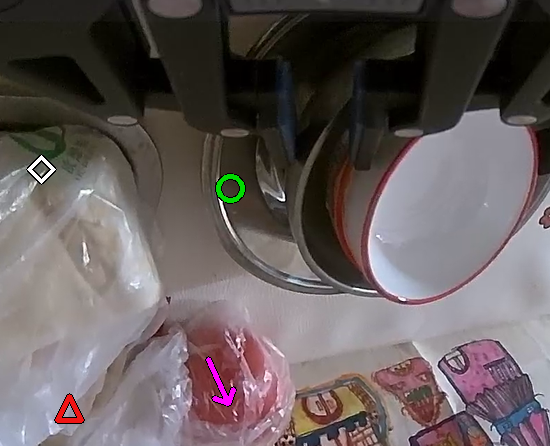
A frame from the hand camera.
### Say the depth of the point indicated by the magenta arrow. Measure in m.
0.244 m

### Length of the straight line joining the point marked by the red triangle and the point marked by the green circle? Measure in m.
0.105 m

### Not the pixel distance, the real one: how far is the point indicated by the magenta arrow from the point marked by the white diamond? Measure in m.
0.155 m

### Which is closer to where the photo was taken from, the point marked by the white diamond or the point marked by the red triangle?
the point marked by the white diamond

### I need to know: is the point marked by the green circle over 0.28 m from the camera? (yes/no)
no

